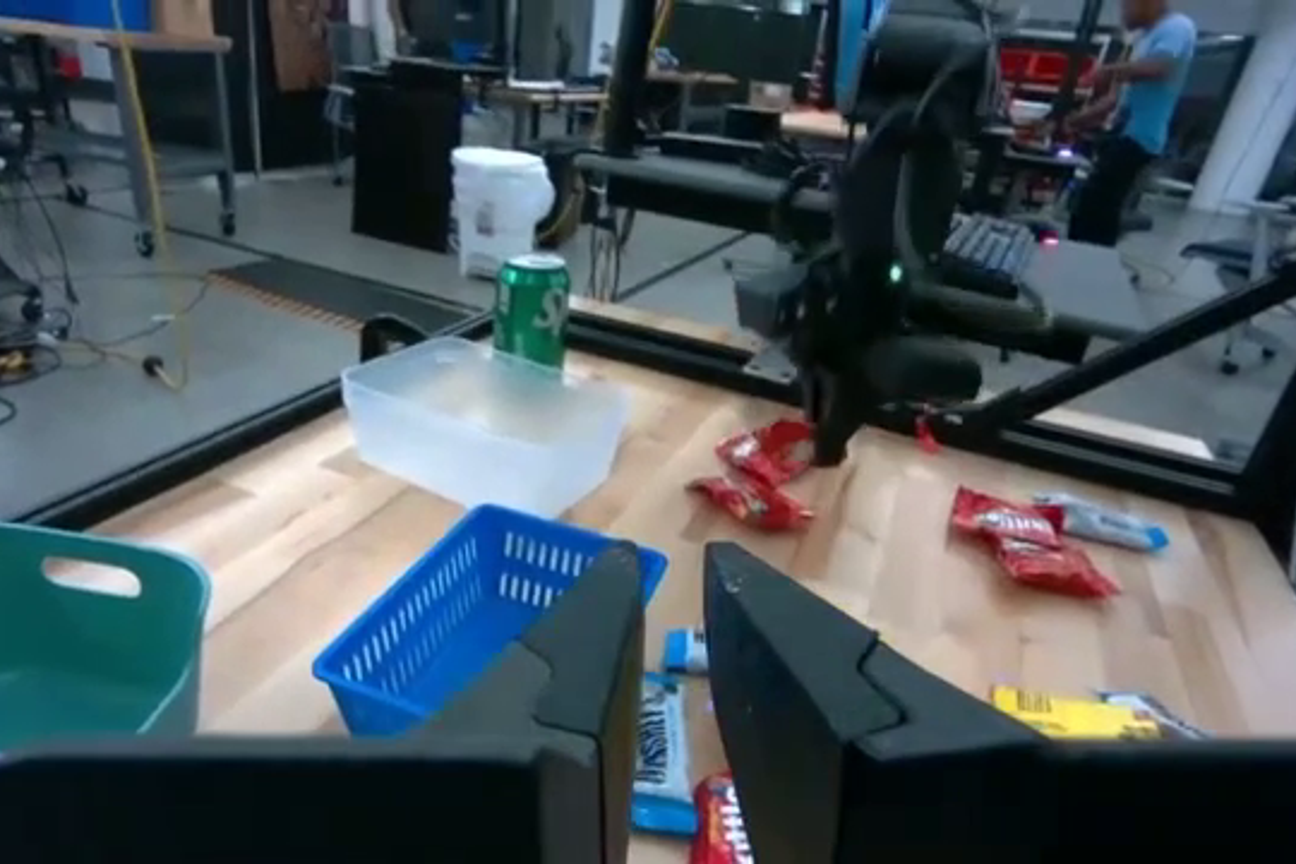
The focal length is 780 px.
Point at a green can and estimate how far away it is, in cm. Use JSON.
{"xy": [536, 277], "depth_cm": 66.2}
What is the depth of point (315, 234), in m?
4.613
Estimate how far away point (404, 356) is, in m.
0.613
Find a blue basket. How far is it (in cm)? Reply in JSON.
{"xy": [510, 560], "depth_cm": 44.1}
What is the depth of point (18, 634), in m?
0.353
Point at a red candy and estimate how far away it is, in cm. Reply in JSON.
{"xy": [766, 452], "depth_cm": 63.6}
